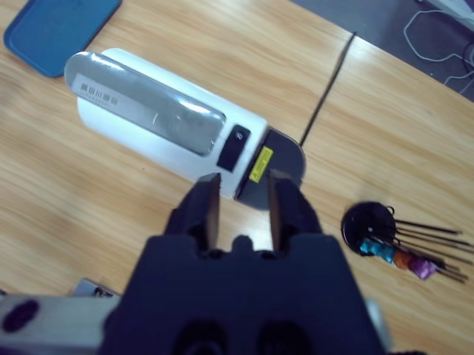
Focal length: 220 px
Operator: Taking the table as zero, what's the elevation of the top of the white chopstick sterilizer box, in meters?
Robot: about 0.226m
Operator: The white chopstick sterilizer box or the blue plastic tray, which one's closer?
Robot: the white chopstick sterilizer box
